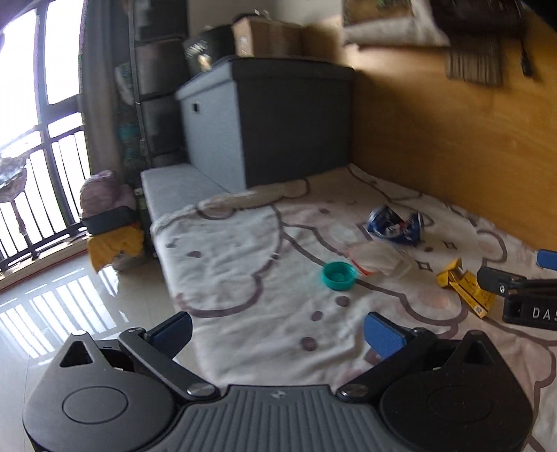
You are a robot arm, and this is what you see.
The offset in depth of the point at x=165, y=134 relative to the point at x=451, y=272 is 77.5 centimetres.
Seen from the camera, the point at x=219, y=277 lies at a depth of 38.9 centimetres.
The depth of the point at x=403, y=127 is 55.9 centimetres.
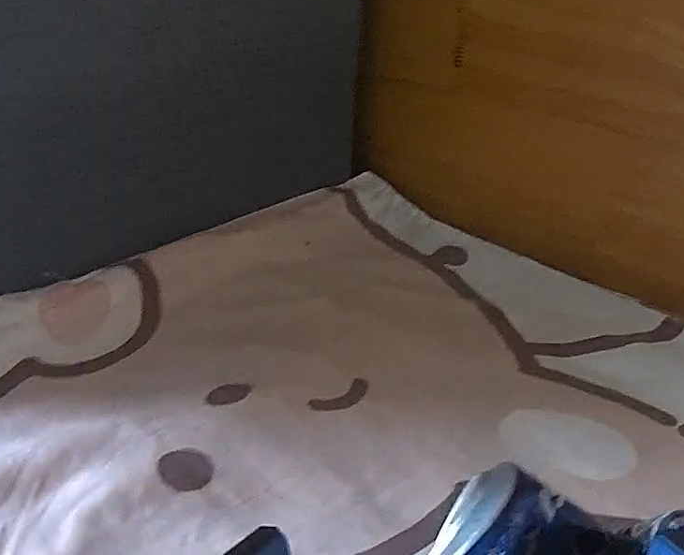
The offset in depth of the point at x=147, y=186 relative to the point at x=352, y=387 is 7.8 centimetres.
Seen from the camera, the point at x=165, y=171 lies at a depth of 41.9 centimetres.
The depth of the point at x=244, y=389 is 32.9 centimetres.
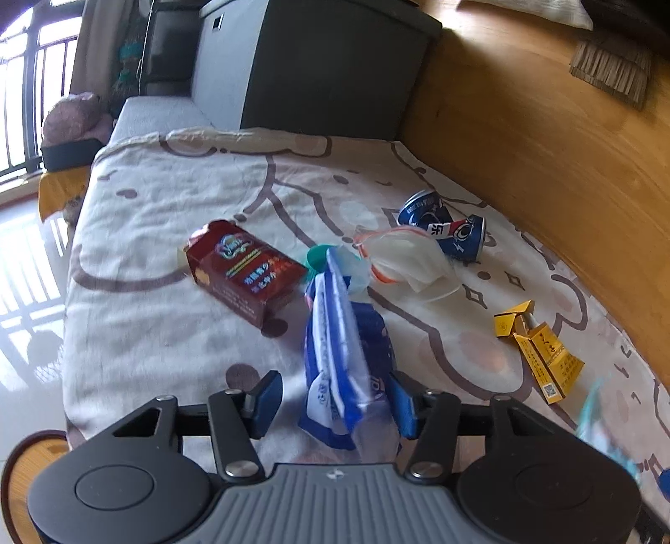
The offset in depth of the point at x=182, y=91 relative to the point at x=442, y=184 is 31.2 centimetres.
Seen from the camera, the point at x=394, y=322 lies at a depth of 24.2 centimetres.
The depth of the point at x=258, y=450 is 14.3 centimetres.
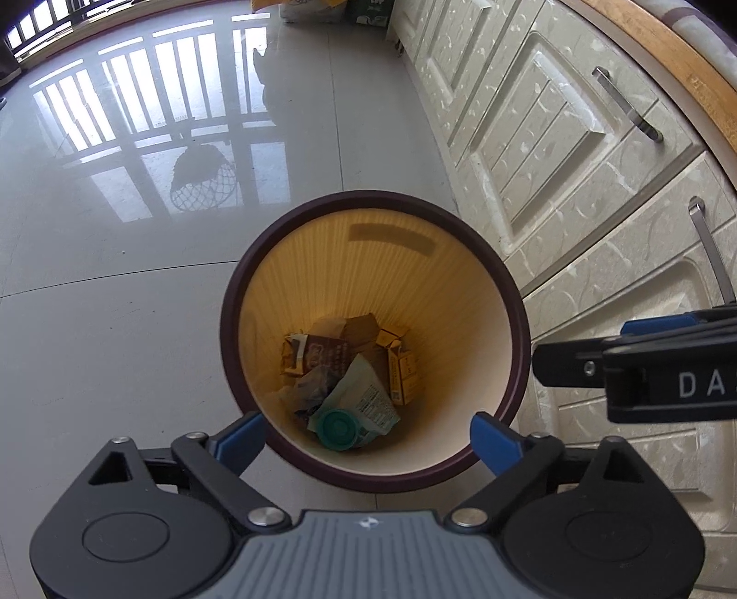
Seen from the camera, the point at x=402, y=414 lies at a depth of 43.3 centimetres.
The depth of the point at x=433, y=94 is 61.8 centimetres.
